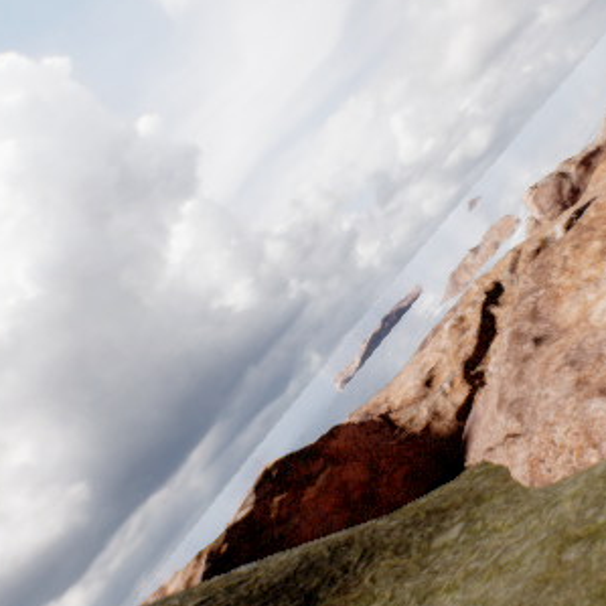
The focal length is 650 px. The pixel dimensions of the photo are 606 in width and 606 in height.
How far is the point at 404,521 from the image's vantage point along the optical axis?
88.0 feet

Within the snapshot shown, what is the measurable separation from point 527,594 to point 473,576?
15.3 ft

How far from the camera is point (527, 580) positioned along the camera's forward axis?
14.0 metres

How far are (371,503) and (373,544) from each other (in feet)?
51.4

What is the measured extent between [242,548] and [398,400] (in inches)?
1136

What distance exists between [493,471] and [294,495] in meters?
15.9

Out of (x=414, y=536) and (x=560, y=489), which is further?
(x=414, y=536)

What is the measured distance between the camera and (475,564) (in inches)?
736

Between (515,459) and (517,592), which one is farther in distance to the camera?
(515,459)

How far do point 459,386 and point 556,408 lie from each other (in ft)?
92.2

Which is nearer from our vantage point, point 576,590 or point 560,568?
point 576,590

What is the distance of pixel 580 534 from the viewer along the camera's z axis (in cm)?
1420

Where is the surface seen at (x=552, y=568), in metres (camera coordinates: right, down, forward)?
(5.48, 5.76, 13.64)

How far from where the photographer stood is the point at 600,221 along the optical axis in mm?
42636

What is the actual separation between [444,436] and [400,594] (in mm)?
26011

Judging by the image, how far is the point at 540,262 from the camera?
1782 inches

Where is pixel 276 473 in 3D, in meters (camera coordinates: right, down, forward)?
(-1.29, 10.60, 41.54)

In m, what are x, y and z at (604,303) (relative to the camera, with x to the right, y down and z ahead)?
(14.07, 0.02, 28.31)

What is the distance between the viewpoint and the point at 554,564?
13.7 m

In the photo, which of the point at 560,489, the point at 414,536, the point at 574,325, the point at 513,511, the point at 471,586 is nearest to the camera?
the point at 471,586

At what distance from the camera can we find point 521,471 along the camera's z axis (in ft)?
78.1

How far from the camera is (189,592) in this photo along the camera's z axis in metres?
28.0

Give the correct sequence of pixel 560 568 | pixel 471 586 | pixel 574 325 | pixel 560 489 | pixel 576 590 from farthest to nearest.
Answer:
pixel 574 325, pixel 560 489, pixel 471 586, pixel 560 568, pixel 576 590
